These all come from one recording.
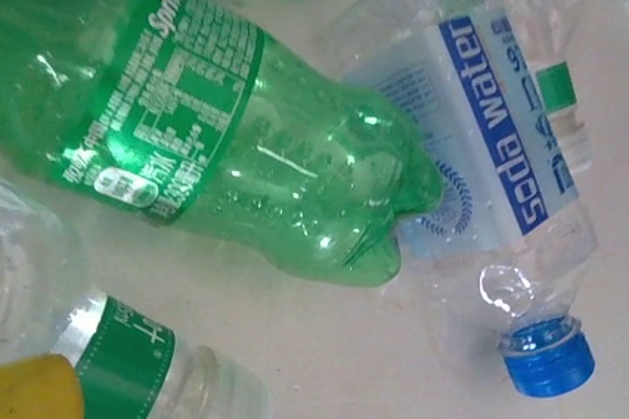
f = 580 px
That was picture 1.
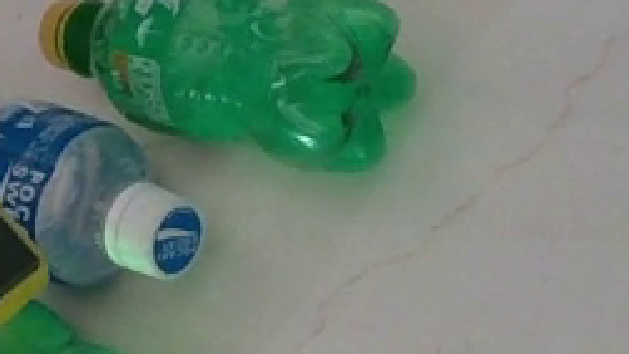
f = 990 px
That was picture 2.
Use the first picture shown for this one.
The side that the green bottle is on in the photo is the left.
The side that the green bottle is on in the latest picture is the left.
